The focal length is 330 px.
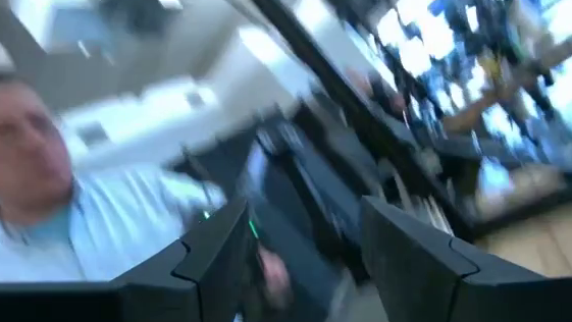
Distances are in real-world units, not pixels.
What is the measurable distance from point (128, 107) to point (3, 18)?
1.072 m

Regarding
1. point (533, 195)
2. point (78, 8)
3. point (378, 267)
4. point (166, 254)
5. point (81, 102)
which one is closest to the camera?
point (166, 254)

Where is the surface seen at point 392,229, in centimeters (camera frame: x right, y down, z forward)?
(2.6, 1.7, 8.3)

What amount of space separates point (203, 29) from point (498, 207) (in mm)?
2832

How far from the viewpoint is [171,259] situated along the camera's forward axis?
65 millimetres

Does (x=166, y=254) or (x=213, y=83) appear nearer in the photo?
(x=166, y=254)

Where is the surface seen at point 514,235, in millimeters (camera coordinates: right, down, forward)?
(371, 122, 543)

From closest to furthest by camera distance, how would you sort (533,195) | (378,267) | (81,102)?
(378,267), (533,195), (81,102)

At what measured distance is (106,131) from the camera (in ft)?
9.290

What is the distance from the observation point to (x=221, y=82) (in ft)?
11.097

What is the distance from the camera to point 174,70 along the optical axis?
3.060 meters

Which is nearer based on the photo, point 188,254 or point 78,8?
point 188,254

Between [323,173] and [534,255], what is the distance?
2968mm

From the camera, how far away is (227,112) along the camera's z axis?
3.399 m

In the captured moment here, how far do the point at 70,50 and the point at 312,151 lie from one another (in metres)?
2.271

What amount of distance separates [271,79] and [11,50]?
6.890 feet

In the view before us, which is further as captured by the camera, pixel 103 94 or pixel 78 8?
pixel 103 94

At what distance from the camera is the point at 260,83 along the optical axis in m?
3.385

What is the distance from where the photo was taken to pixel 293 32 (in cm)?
57.1

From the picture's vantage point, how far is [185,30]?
2805mm

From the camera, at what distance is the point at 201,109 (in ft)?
10.724

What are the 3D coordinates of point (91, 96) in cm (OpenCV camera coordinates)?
(-165.5, -55.0, 276.3)

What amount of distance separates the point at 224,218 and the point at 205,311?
28mm
